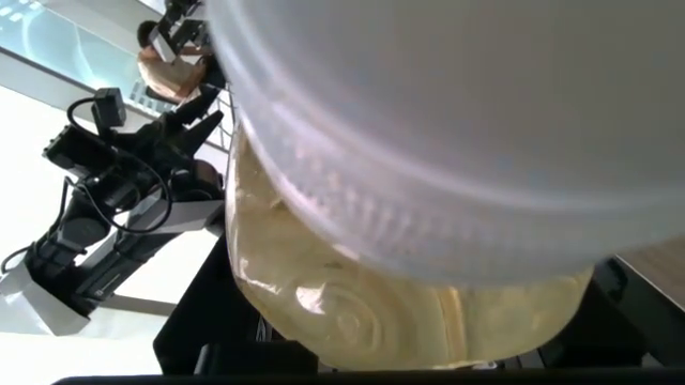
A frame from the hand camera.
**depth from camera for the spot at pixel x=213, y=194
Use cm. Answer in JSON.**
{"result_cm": 52.2}

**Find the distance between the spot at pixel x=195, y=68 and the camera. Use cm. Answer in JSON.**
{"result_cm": 276.2}

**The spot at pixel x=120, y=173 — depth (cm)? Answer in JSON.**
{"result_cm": 45.7}

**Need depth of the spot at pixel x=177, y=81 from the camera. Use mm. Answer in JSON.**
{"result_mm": 2673}

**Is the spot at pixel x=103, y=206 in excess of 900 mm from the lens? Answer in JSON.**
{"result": false}

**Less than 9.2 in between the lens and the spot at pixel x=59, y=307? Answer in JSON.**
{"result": false}

